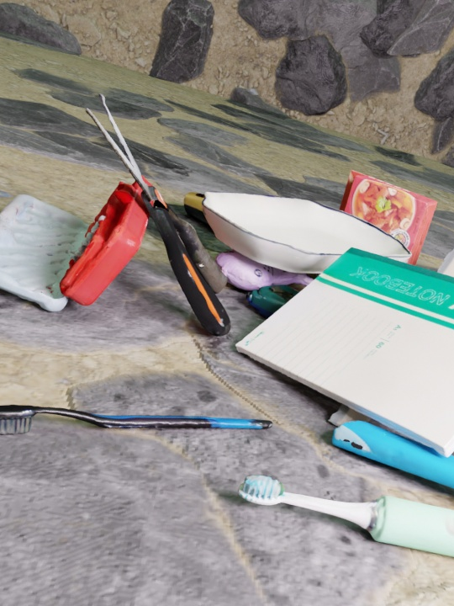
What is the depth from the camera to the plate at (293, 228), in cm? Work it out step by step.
Edge pixels: (211, 229), (409, 250)
Physical span parallel to the image plane ≈ 21.2 cm
Span in the image = √((409 - 211)² + (250 - 229)²) = 199 px
Focal length ≈ 770 px
Depth = focal length · physical span / span in the image = 770 · 21.2 / 199 = 82.0 cm
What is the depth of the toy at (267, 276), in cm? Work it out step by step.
Edge pixels: (216, 256), (306, 285)
Physical span parallel to the image plane ≈ 9.7 cm
Span in the image = √((306 - 216)² + (285 - 256)²) = 95 px
Depth = focal length · physical span / span in the image = 770 · 9.7 / 95 = 78.6 cm
